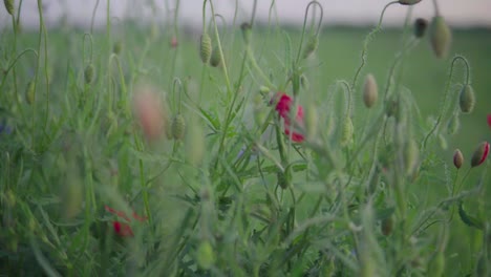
depth check: the hairy poppy bud at (440, 37) vs the thin hairy stalk at (446, 94), which is farther
thin hairy stalk
Would the spot at pixel (310, 235) be more than 43cm from the camera in this shot? Yes or no?
yes
How far is the spot at pixel (446, 126) from where the picture was taken? Use centimeters. Digits only.
70.7
What's the z-distance of the spot at pixel (423, 28) from the camera? Use centimeters. Digits only.
55.0
